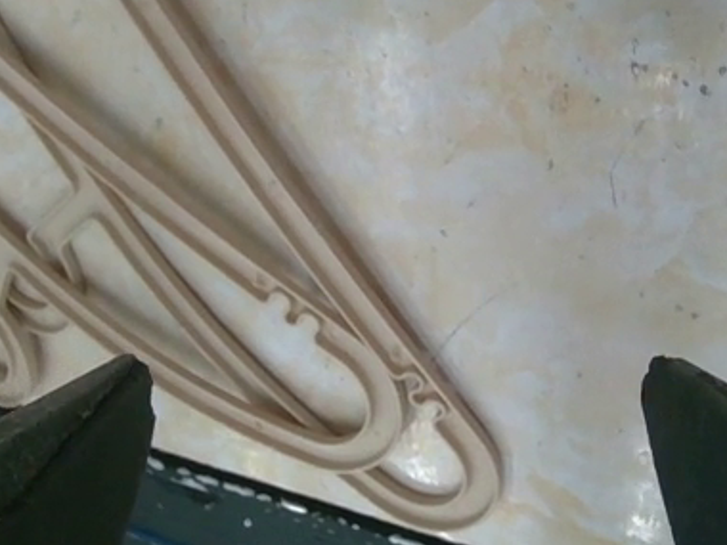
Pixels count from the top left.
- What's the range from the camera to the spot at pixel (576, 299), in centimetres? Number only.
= 28.6
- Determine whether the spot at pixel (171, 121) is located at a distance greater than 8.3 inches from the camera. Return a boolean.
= True
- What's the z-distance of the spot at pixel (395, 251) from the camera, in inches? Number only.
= 12.5
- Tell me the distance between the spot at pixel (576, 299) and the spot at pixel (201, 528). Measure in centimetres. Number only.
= 28.1
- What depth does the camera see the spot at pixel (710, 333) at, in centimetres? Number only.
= 26.6
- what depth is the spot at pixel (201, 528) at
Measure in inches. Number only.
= 18.6
